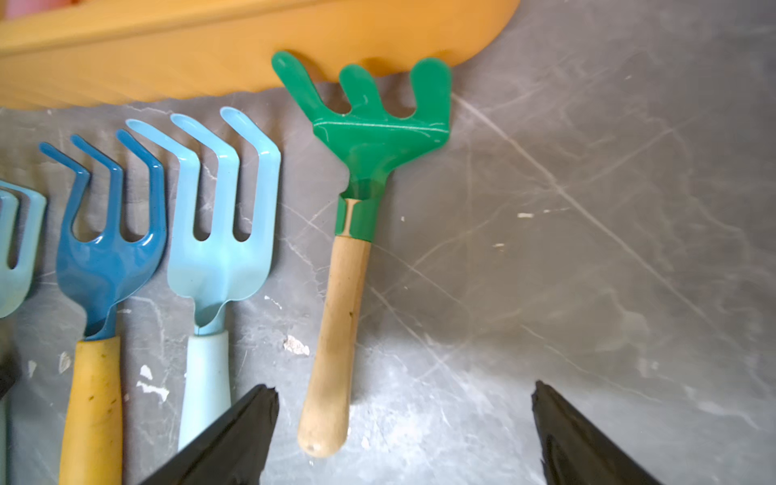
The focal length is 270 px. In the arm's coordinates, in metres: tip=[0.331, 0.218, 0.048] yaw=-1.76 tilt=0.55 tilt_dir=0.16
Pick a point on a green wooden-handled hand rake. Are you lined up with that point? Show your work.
Green wooden-handled hand rake: pixel (346, 294)
Spot straight below the gripper: (413, 353)
Gap right in the picture ~ -0.028 m
Gap up in the picture ~ 0.030 m
Picture right, in the arm's axes = (cos(yaw), sin(yaw)) = (cos(-1.76), sin(-1.76)) = (-0.188, -0.982)
Picture up, in the arm's axes = (-sin(yaw), cos(yaw)) = (0.982, -0.188)
Move = gap right * picture right + gap up * picture up = -0.028 * (-0.188, -0.982) + 0.030 * (0.982, -0.188) = (0.035, 0.022) m
Goal = tip + move = (0.331, 0.218) + (0.035, 0.022) = (0.366, 0.240) m
Length of the move = sqrt(0.035**2 + 0.022**2) = 0.041 m
Lined up (within 0.02 m)? 0.041 >= 0.02, so no
